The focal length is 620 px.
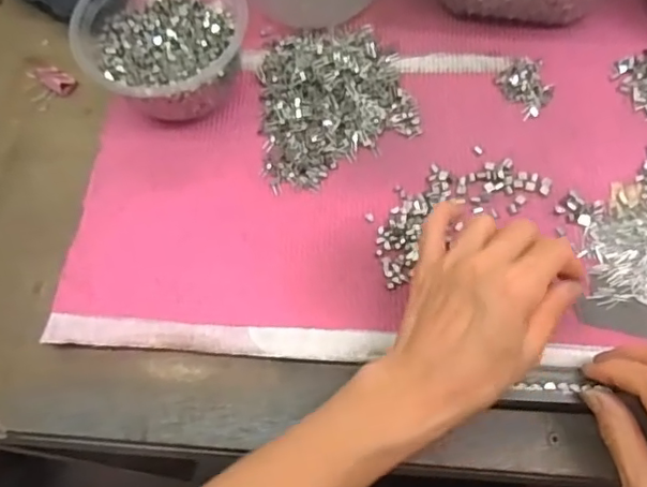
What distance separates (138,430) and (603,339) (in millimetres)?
295

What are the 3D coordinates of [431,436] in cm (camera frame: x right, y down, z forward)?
(5.5, 9.8, 30.6)

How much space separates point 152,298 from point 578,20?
0.38 m

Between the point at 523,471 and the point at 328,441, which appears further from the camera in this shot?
the point at 523,471

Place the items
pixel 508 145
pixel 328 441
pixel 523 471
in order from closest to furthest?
1. pixel 328 441
2. pixel 523 471
3. pixel 508 145

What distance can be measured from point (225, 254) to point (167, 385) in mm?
94

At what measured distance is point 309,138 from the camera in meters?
0.45

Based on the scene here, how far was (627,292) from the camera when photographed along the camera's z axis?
1.254 feet

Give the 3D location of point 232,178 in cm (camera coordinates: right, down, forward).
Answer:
(-6.3, -4.6, 45.2)

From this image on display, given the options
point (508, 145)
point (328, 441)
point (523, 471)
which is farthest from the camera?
point (508, 145)

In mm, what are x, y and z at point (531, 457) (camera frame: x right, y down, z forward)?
(127, 130, 358)

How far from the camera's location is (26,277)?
0.45m

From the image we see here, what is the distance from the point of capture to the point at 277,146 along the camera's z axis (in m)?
0.45

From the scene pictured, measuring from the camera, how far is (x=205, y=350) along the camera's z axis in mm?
399

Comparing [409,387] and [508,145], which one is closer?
[409,387]

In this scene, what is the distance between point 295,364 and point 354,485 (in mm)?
109

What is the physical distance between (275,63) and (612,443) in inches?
13.66

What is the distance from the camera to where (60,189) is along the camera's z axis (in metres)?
0.47

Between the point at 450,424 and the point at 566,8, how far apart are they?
1.061 ft

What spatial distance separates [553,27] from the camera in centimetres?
47.0

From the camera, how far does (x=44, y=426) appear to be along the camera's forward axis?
15.74 inches

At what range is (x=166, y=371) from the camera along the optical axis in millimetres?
404

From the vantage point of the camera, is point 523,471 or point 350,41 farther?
point 350,41
